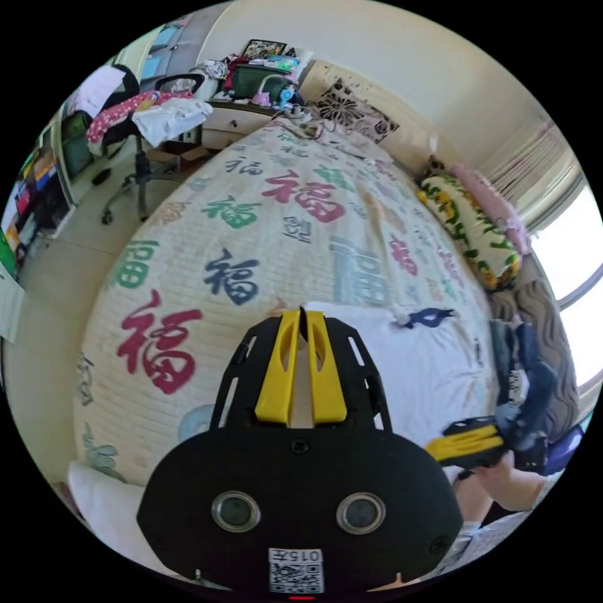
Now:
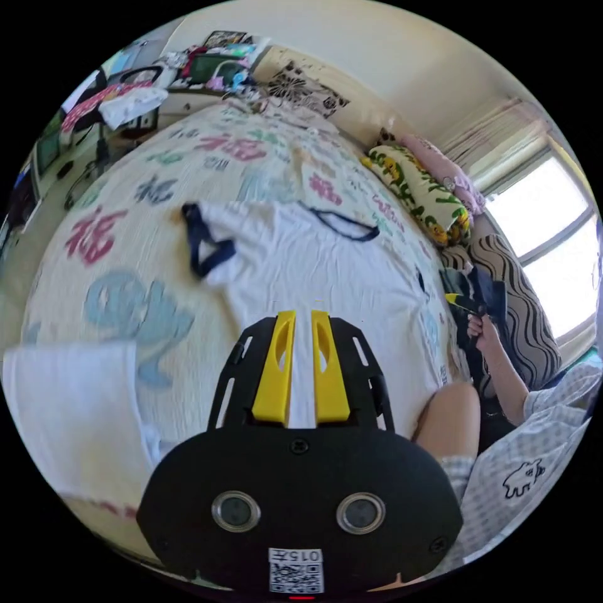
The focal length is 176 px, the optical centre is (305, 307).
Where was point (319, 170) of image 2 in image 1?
[393, 226]
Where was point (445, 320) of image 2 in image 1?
[490, 383]
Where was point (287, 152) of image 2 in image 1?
[359, 202]
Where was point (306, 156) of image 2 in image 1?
[378, 206]
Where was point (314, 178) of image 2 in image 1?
[393, 242]
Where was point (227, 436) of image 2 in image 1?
on the gripper
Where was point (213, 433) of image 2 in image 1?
on the gripper
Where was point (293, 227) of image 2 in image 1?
[387, 328]
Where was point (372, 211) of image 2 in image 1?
[441, 273]
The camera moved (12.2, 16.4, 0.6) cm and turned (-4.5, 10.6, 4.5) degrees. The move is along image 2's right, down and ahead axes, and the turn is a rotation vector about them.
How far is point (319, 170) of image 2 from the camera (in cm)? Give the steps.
Same point in image 1: (393, 226)
Lens distortion: too large to triangulate
Depth ≈ 51.9 cm
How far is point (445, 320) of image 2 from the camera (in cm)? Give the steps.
Same point in image 1: (490, 383)
Lens distortion: too large to triangulate
Depth ≈ 60.3 cm
